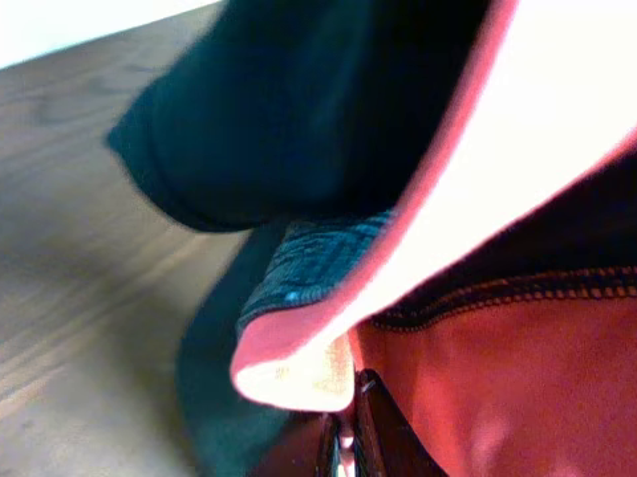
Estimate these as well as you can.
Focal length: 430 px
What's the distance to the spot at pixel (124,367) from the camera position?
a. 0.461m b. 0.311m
a.
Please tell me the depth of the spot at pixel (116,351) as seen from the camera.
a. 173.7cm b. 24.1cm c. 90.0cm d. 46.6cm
d.
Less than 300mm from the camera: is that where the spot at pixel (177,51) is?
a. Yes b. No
b.
